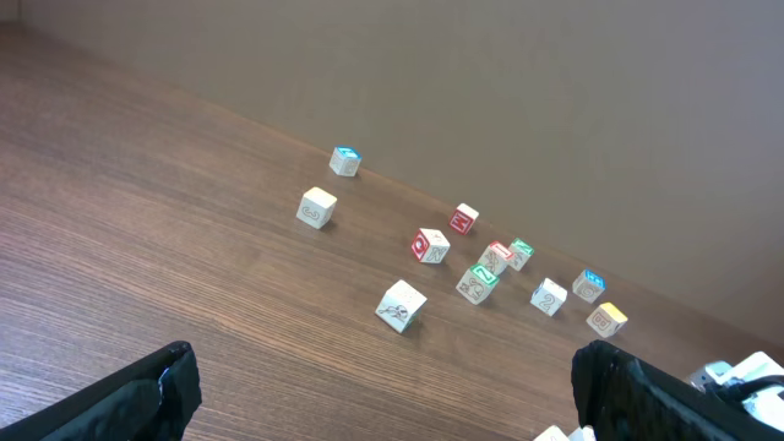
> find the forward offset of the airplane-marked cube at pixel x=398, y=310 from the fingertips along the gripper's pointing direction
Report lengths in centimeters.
Around 21.1 centimetres
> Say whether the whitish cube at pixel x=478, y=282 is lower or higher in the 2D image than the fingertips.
Higher
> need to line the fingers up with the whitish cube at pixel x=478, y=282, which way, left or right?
Right
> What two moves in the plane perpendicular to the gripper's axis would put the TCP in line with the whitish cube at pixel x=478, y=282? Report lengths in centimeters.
9.4 centimetres to the right, then 18.0 centimetres down
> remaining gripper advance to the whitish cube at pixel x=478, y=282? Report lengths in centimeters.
Around 29.3 centimetres
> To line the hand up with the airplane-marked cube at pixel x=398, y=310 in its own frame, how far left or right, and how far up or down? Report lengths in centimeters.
0.5 centimetres to the right, then 15.3 centimetres down
